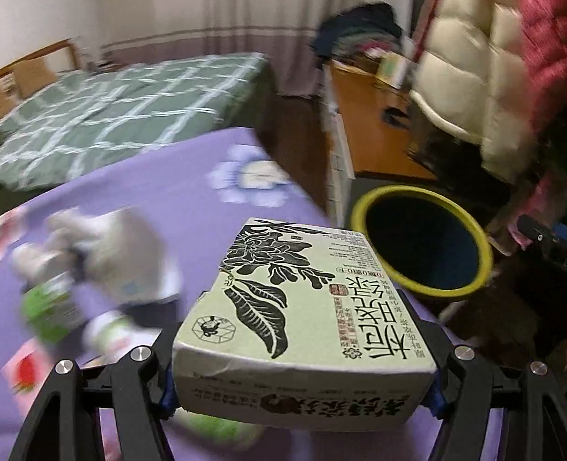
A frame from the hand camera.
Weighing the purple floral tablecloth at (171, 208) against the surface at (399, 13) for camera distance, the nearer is the purple floral tablecloth at (171, 208).
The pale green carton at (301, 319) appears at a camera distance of 3.3 inches.
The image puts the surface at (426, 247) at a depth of 20.6 inches.
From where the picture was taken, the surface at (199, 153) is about 16.6 inches away.
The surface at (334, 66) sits 69.3 inches from the camera.
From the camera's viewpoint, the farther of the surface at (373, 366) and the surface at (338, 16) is the surface at (338, 16).
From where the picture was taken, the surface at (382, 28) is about 71.3 inches away.
